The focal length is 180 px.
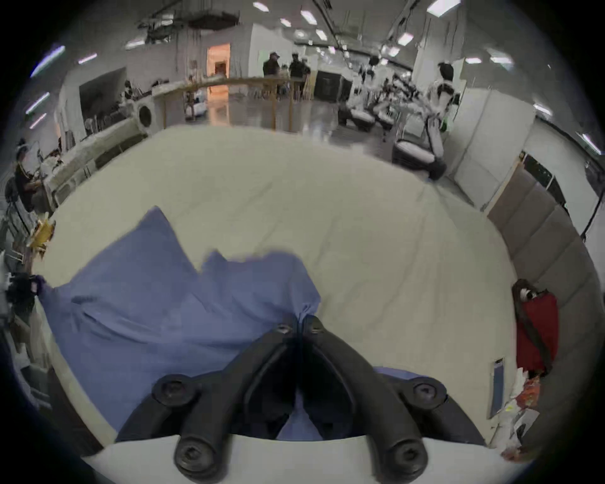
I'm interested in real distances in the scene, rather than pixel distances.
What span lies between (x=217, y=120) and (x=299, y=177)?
342.1cm

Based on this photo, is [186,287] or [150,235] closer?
[186,287]

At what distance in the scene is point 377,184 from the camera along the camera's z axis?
51.2 cm

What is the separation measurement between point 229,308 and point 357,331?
0.172 metres

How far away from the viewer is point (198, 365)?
13.3cm

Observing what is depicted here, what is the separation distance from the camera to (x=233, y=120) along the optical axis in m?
2.665

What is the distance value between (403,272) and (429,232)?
0.193 meters

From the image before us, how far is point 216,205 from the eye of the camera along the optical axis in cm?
34.7

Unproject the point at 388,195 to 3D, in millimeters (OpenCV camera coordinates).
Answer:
(252, -137, 478)

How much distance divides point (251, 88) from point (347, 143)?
5.129m

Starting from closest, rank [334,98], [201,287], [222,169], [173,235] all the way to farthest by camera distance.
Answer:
[201,287]
[173,235]
[222,169]
[334,98]

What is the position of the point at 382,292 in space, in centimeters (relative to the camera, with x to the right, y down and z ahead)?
(13.2, 8.3, 26.9)

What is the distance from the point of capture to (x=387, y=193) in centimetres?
48.2

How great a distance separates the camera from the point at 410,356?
200mm

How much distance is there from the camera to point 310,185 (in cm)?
44.1

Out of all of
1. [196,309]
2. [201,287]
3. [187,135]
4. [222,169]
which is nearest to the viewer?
[196,309]

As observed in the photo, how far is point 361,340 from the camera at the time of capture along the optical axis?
216 millimetres

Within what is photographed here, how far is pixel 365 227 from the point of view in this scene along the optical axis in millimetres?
366

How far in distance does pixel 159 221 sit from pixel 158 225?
0.017m

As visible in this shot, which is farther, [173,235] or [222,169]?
[222,169]

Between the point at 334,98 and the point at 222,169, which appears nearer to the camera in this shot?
the point at 222,169

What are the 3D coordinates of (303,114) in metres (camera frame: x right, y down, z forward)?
(0.021, -2.865, 3.370)

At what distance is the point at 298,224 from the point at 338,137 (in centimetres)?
259.8
